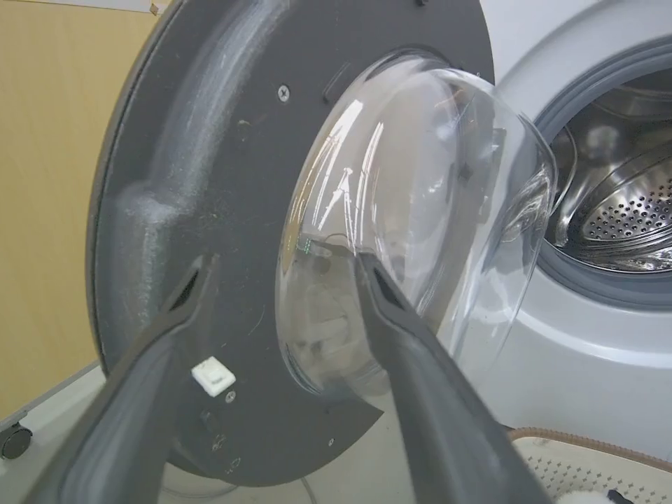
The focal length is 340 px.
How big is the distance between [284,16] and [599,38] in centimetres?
42.9

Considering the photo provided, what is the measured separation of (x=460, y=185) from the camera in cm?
24.6

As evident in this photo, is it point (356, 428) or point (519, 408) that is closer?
point (356, 428)

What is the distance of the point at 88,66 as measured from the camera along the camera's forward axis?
0.552 m

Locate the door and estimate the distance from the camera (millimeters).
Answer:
(198, 174), 154 millimeters

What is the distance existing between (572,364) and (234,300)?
1.917ft

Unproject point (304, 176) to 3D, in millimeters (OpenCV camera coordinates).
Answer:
(-18, -44, 199)

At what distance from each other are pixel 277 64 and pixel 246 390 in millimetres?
195

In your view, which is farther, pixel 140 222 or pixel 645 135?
pixel 645 135

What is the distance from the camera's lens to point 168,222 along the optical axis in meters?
0.148

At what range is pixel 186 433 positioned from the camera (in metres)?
0.192

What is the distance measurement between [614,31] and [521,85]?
104 mm

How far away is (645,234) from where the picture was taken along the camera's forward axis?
775 millimetres

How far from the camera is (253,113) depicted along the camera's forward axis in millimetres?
165

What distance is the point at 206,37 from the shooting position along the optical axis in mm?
151

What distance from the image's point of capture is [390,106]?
20.3 cm

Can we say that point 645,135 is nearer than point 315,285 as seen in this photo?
No

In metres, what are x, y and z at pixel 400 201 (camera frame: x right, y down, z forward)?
(0.039, -0.030, 0.216)
